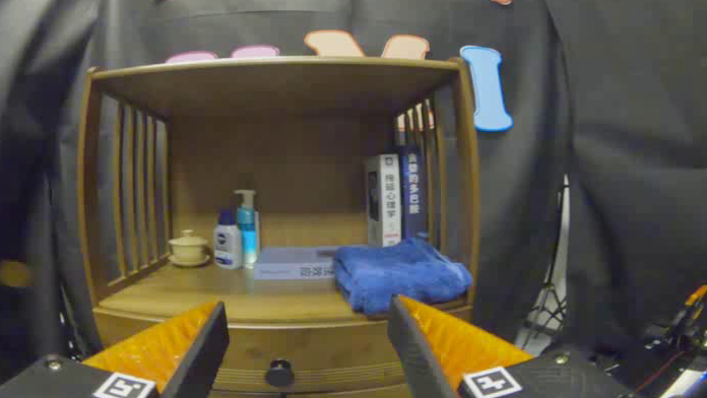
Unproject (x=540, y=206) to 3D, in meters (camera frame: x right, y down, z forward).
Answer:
(0.632, 0.039, 0.993)

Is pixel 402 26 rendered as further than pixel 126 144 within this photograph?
Yes

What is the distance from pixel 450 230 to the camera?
550 millimetres

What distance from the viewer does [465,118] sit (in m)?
0.448

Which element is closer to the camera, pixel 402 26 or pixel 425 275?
pixel 425 275

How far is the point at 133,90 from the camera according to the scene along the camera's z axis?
17.10 inches

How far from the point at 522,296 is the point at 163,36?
1.521 metres

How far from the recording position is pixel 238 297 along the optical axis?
476 millimetres

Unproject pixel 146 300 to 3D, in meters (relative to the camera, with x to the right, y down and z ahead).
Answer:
(-0.310, 0.187, 0.419)

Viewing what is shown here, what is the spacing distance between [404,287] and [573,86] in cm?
111.1

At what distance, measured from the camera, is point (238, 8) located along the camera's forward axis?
29.99 inches

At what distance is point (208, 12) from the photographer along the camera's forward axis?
2.437ft

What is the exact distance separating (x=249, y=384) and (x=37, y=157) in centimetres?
78.0

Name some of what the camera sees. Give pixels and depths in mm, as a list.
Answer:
- countertop (246,301): 464 mm
- wooden cabinet (272,104): 616 mm
- dark round knob (280,374): 353 mm
- flat book (293,262): 588 mm
- small lidded cup (189,247): 609 mm
- folded blue towel (399,273): 438 mm

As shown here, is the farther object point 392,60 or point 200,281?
point 200,281

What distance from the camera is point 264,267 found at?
576 mm

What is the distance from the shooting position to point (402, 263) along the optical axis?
49.2 centimetres

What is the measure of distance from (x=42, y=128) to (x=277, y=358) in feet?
2.708
